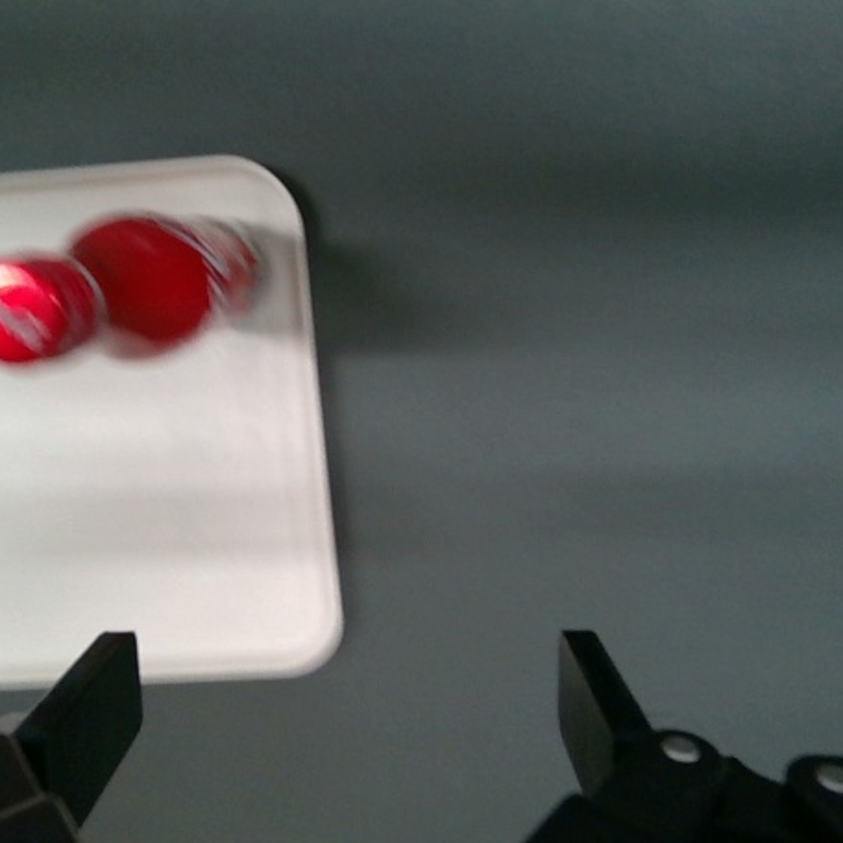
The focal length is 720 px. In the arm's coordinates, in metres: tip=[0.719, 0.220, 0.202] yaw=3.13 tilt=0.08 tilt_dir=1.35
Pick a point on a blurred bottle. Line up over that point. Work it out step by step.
Blurred bottle: at (156, 283)
Where the gripper would land: (374, 422)
Error right in the image ≈ -0.057 m
Error up in the image ≈ 0.076 m
Image right, in the arm's axes = (cos(yaw), sin(yaw)) = (cos(3.13), sin(3.13)) = (-1.000, 0.012)
Image up, in the arm's axes = (-sin(yaw), cos(yaw)) = (-0.012, -1.000)
Move = error right × image right + error up × image up = -0.057 × (-1.000, 0.012) + 0.076 × (-0.012, -1.000) = (0.056, -0.077) m
New position = tip + move = (0.719, 0.220) + (0.056, -0.077) = (0.775, 0.143) m
Distance to move = √(0.056² + (-0.077)²) = 0.095 m
Lined up already (within 0.02 m)? 0.095 ≥ 0.02, so no
